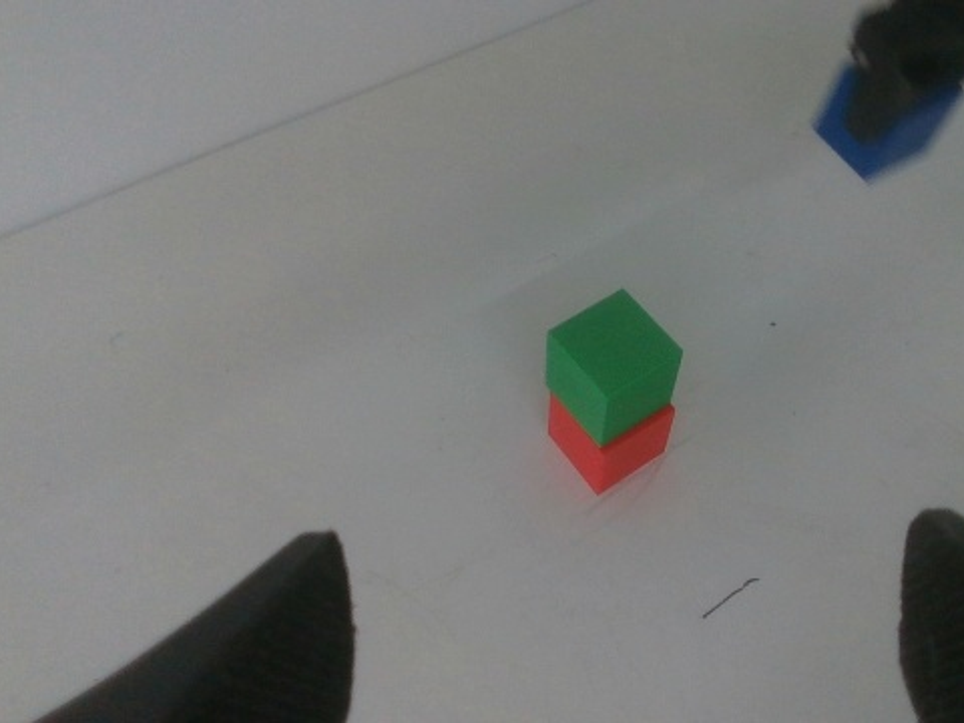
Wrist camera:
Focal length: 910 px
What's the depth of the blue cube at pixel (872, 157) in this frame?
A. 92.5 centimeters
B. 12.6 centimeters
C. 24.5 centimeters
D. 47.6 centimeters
D. 47.6 centimeters
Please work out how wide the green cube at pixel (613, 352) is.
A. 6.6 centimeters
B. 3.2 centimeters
A. 6.6 centimeters
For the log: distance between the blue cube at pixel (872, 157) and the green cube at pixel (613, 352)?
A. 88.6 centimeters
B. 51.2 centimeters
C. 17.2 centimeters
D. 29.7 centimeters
C. 17.2 centimeters
